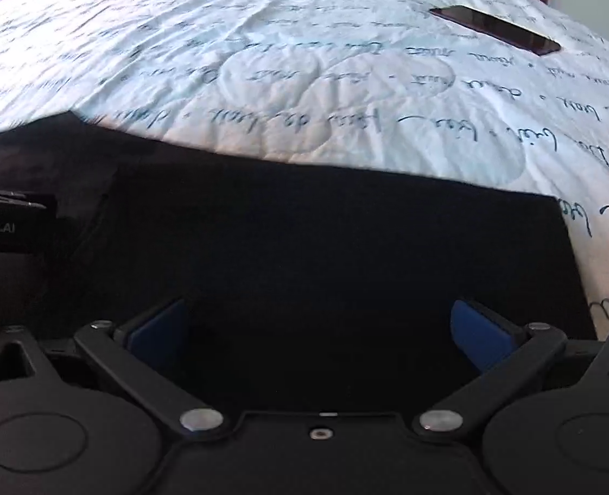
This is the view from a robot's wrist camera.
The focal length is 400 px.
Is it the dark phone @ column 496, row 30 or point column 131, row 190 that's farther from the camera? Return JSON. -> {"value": "dark phone @ column 496, row 30"}
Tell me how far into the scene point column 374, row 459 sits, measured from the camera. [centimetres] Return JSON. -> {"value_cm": 5.1}
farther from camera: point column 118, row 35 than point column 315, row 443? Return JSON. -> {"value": true}
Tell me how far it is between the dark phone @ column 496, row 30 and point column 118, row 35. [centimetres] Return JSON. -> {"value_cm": 44.0}
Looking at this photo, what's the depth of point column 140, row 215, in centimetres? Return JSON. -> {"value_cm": 17.9}
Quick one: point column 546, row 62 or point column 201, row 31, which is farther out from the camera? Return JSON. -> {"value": "point column 201, row 31"}
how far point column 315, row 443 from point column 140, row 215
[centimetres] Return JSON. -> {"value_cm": 15.3}
